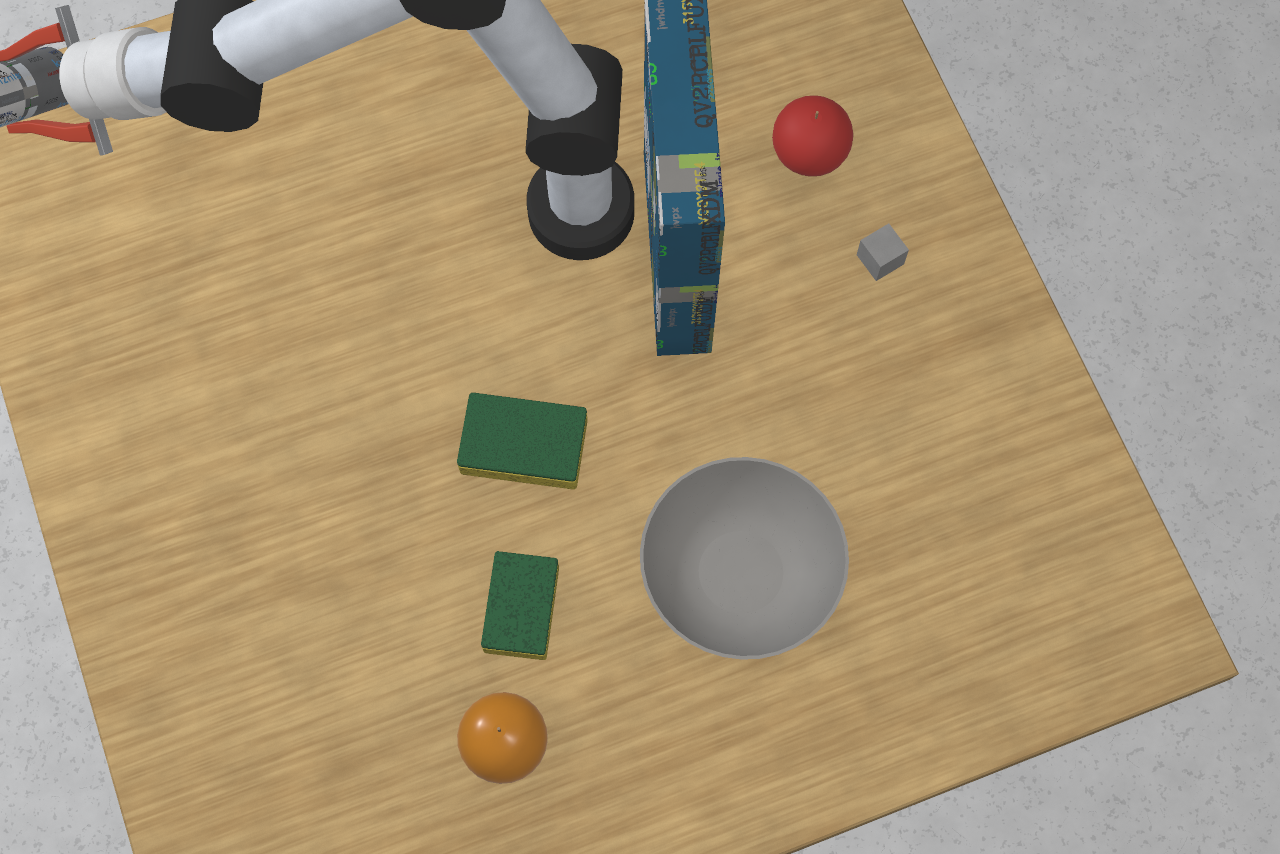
Width across the sponge at column 522, row 440, please. Answer in metres. Tell me briefly. My estimate is 0.07 m.
Who is nearer to the camera, the block at column 882, row 252 or the box at column 682, row 175? Tell me briefly. The box is closer.
If I'm looking through this camera, how far away is the sponge at column 522, row 440? Answer in metres. Tell me briefly. Maybe 1.59 m.
What is the maximum extent of the sponge at column 522, row 440? Answer in metres. Tell me briefly. About 0.11 m.
